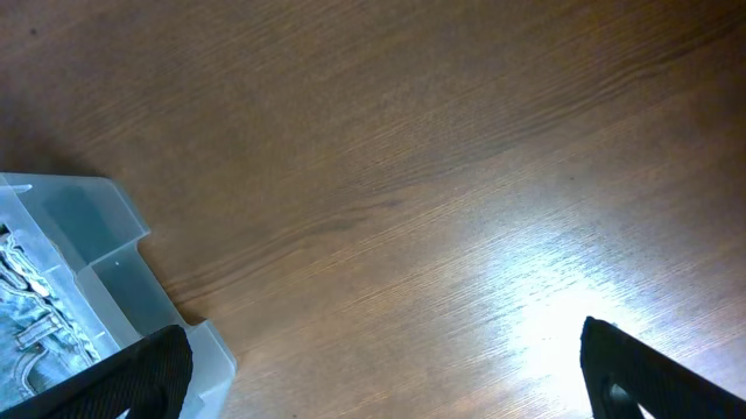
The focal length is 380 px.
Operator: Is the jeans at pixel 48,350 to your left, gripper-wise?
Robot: Yes.
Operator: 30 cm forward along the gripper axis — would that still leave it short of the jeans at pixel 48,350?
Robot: No.
